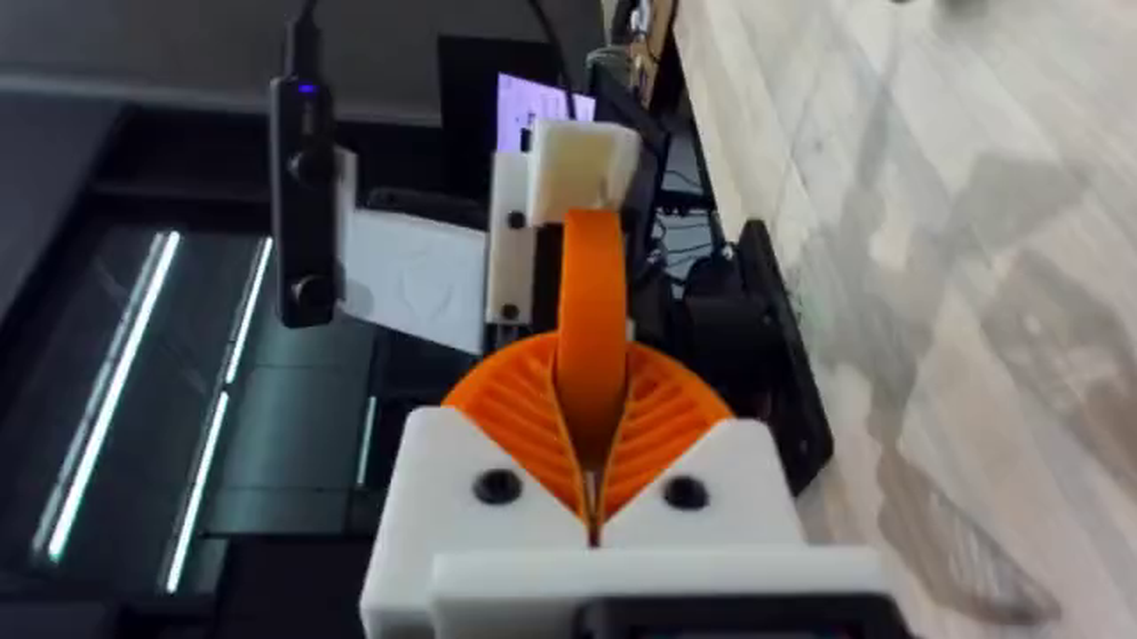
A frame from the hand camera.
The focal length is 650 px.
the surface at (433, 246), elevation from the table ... 223mm
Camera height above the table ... 184mm
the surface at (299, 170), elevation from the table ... 289mm
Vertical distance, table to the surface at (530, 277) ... 177mm
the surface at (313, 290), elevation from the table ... 286mm
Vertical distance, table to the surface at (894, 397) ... 0mm
